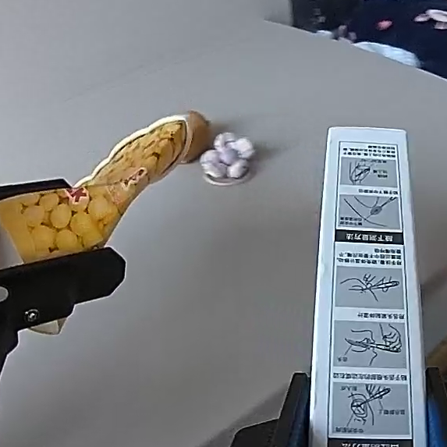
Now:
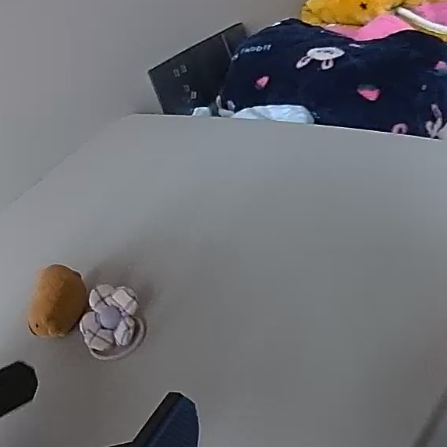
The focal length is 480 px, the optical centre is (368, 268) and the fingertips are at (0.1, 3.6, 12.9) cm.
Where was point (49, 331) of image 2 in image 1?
[181, 157]
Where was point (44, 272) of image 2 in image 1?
[186, 114]
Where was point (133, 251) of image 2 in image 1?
[253, 119]
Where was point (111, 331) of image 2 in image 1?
[227, 166]
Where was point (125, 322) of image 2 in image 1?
[240, 162]
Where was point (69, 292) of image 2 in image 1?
[200, 133]
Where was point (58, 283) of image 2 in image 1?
[194, 124]
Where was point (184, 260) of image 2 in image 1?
[294, 135]
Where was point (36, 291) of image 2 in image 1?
[179, 125]
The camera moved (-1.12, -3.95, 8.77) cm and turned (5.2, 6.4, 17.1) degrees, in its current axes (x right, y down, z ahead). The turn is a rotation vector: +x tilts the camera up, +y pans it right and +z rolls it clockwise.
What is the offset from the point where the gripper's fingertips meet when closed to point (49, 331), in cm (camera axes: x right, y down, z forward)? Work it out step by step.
In image 1: (181, 157)
Lens distortion: too large to triangulate
Depth by eye ~ 23.5 cm
Right of the camera ~ -18.8 cm
Down from the camera ~ 3.7 cm
Offset = (right, down, depth) - fingertips = (-18.8, 3.7, 23.5) - (0.1, 3.6, 12.9) = (-18.9, 0.1, 10.6) cm
Would the fingertips close on that exact spot? no
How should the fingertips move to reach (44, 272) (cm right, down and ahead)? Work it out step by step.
In image 1: (186, 114)
Lens distortion: too large to triangulate
Depth by eye ~ 24.7 cm
Right of the camera ~ -20.0 cm
Down from the camera ~ 0.2 cm
Offset = (right, down, depth) - fingertips = (-20.0, 0.2, 24.7) - (0.1, 3.6, 12.9) = (-20.1, -3.4, 11.8) cm
Would the fingertips close on that exact spot? no
